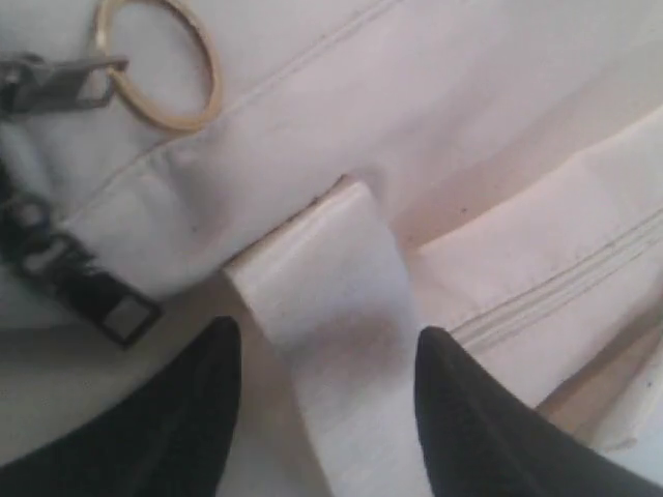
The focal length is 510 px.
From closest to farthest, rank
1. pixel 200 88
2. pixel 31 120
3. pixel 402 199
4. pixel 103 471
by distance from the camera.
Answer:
1. pixel 103 471
2. pixel 31 120
3. pixel 200 88
4. pixel 402 199

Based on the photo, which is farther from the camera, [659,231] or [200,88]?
[659,231]

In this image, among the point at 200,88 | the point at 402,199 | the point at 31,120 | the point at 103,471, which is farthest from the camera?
the point at 402,199

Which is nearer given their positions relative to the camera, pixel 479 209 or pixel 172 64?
pixel 172 64

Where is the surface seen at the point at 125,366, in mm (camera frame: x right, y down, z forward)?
(-43, 29, 107)

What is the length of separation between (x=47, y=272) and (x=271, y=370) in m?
0.056

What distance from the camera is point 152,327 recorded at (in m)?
0.109

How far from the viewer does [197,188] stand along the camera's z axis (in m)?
0.112

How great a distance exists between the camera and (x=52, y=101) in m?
0.088

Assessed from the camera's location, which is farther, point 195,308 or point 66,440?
point 195,308

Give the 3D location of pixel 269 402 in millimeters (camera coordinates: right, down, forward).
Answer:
(-15, 43, 126)

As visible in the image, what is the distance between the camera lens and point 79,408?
0.335 ft

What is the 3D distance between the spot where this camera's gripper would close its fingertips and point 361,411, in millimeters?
20

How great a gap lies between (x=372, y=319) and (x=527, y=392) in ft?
0.208

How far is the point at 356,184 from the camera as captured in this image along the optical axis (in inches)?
5.12

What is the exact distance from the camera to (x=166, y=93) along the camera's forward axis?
106mm

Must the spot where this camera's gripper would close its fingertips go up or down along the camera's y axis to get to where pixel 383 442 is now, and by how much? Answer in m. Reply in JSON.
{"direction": "down", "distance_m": 0.024}

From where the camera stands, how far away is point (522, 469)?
0.218 feet

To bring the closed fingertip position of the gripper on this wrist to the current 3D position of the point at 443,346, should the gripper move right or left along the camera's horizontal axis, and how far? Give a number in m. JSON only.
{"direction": "right", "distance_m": 0.024}

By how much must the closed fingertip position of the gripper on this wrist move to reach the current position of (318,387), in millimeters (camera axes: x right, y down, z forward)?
(-2, 7, 3)

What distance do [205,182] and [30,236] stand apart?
1.44 inches

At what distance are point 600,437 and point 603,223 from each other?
66 mm

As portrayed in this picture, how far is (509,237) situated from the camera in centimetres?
14.8

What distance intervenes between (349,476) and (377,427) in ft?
0.046

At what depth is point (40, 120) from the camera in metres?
0.088

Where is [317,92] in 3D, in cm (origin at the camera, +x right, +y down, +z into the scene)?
(-0.3, -3.4, 13.0)
